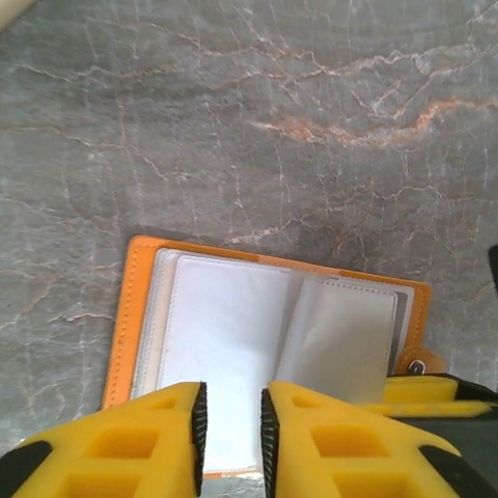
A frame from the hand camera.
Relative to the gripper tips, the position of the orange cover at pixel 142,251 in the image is higher.
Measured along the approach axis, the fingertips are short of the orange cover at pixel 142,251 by 85 millimetres.
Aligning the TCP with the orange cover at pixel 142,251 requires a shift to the left.
